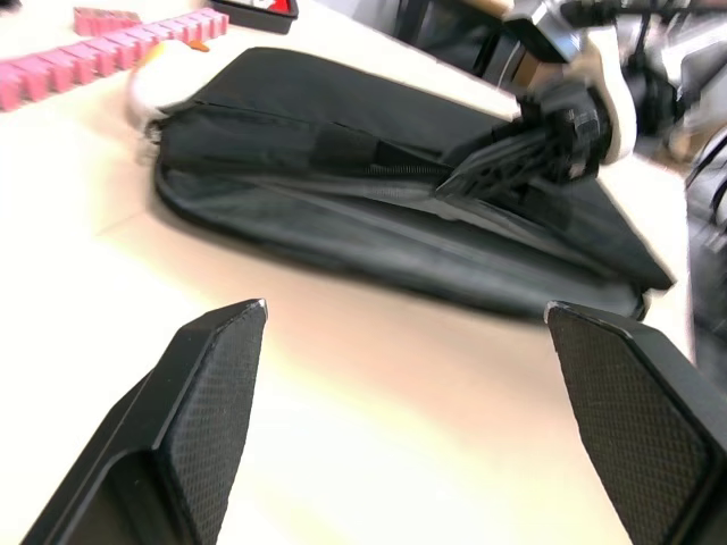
Depth-wise, the surface at <387, 208> or the surface at <613, 209>: which comes first? Return JSON.
=> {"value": "surface at <387, 208>"}
Depth-wise, the surface at <610, 133> or the surface at <469, 311>: which comes first? Return JSON.
=> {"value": "surface at <610, 133>"}
If I'm looking through this camera, how far away is the surface at <702, 85>? I need it in m. Return JSON.
=> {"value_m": 0.277}
the depth at the surface at <339, 167>? I need it in m. Return JSON.
=> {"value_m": 0.280}
